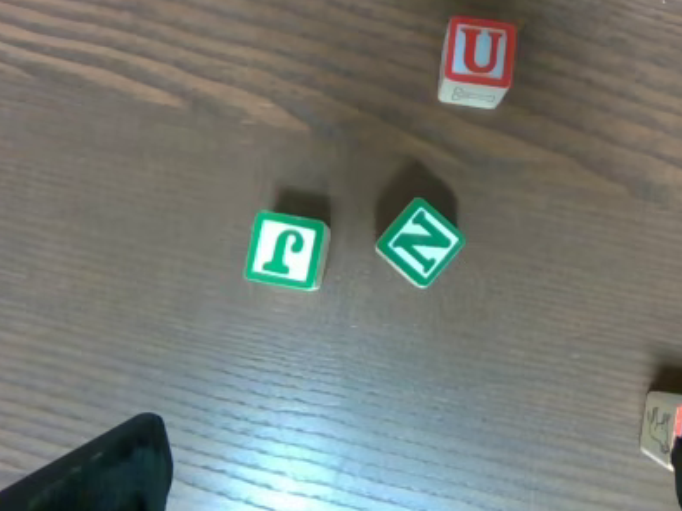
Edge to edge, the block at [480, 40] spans 3.2 cm.
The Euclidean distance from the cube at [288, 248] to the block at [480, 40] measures 12.5 cm.
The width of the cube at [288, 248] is 3.1 cm.
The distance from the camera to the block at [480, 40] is 25.0 cm.
